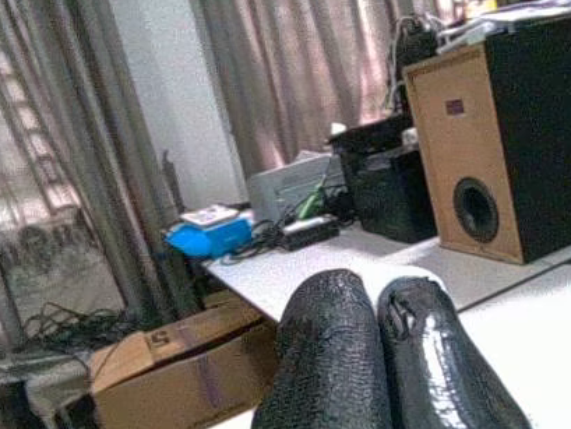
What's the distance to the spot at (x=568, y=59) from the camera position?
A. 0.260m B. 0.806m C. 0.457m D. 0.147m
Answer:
B. 0.806m
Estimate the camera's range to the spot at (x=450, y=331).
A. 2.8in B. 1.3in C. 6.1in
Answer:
A. 2.8in
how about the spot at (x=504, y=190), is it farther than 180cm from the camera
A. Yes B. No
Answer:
B. No
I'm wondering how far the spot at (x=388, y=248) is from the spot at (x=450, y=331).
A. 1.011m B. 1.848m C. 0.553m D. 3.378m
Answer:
A. 1.011m
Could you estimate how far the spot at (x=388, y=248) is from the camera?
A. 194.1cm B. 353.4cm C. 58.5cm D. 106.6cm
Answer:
D. 106.6cm
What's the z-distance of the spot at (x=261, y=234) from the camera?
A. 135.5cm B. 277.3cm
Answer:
A. 135.5cm
